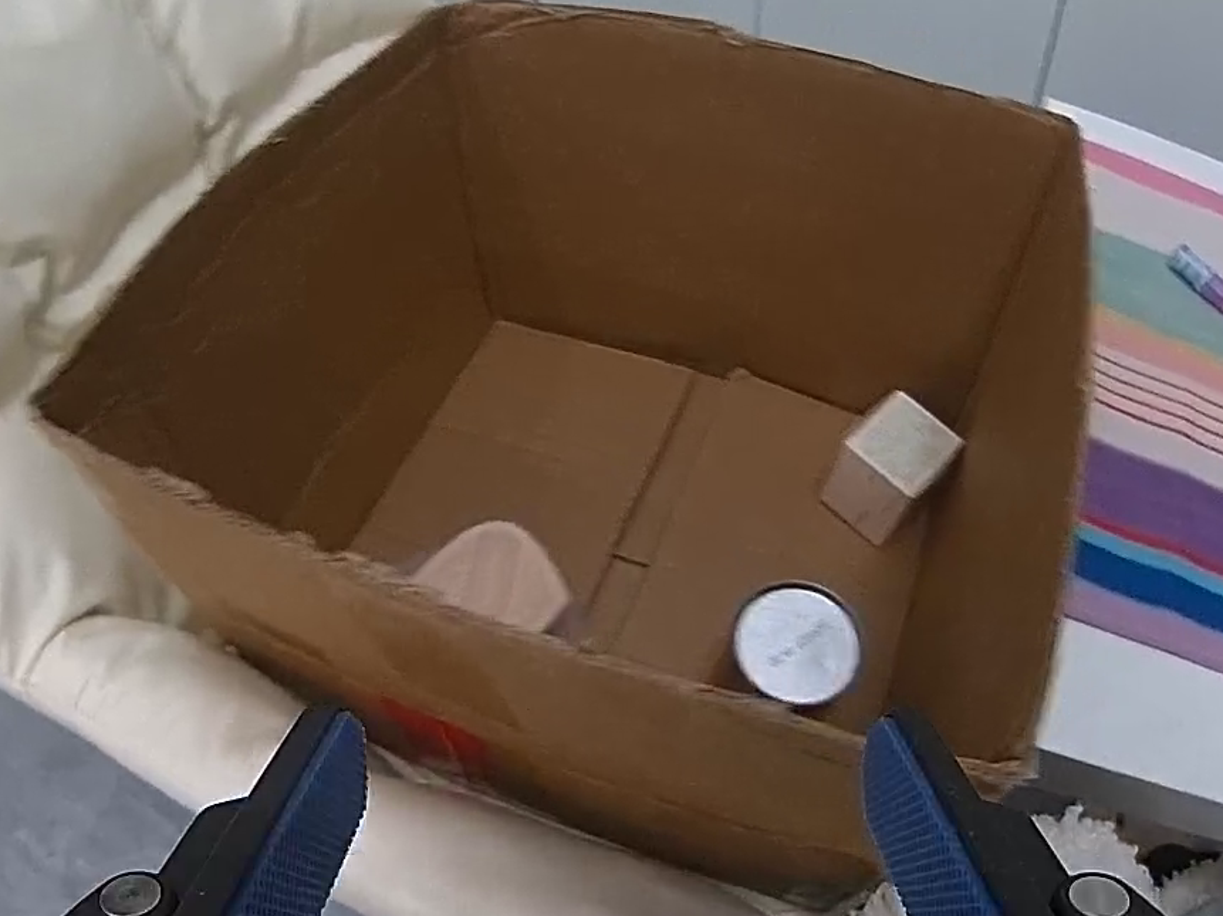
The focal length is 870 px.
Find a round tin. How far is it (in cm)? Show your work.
Pixel: (798, 646)
Endpoints: (736, 617), (859, 672)
Span in pixels = sqrt((859 - 736)^2 + (672 - 617)^2) = 135 px
Actual span ≈ 5.5 cm
Distance = focal length * actual span / span in pixels = 870 * 5.5 / 135 = 35.4 cm
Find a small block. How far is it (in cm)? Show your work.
Pixel: (891, 462)
Endpoints: (841, 518), (930, 413)
Span in pixels = sqrt((930 - 841)^2 + (518 - 413)^2) = 138 px
Actual span ≈ 6.9 cm
Distance = focal length * actual span / span in pixels = 870 * 6.9 / 138 = 43.5 cm
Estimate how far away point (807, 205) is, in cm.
37.8
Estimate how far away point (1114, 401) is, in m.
0.43
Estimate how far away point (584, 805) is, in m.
0.31
